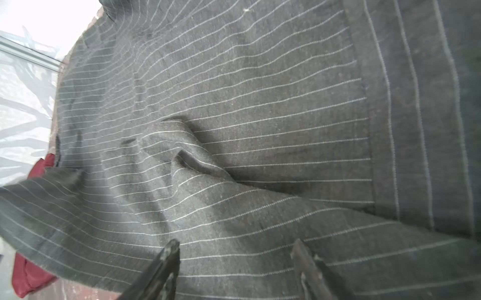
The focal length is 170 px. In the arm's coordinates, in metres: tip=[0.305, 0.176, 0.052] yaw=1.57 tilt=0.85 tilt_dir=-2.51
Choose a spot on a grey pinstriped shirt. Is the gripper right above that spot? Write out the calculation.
Grey pinstriped shirt: at (259, 103)
Where the gripper would land: (261, 231)
Offset right in the picture ≈ 0.003 m
Offset up in the picture ≈ 0.094 m
Picture right, in the arm's axes = (cos(yaw), sin(yaw)) = (cos(1.57), sin(1.57)) = (0.001, 1.000)
Picture up, in the arm's axes = (-sin(yaw), cos(yaw)) = (-1.000, 0.001)
Move = offset right × picture right + offset up × picture up = 0.003 × (0.001, 1.000) + 0.094 × (-1.000, 0.001) = (-0.094, 0.003) m
Target = tip + move = (0.305, 0.176) + (-0.094, 0.003) = (0.211, 0.179) m
Length of the move = √((-0.094)² + 0.003²) = 0.094 m
Lined up (within 0.02 m)? 0.094 ≥ 0.02, so no
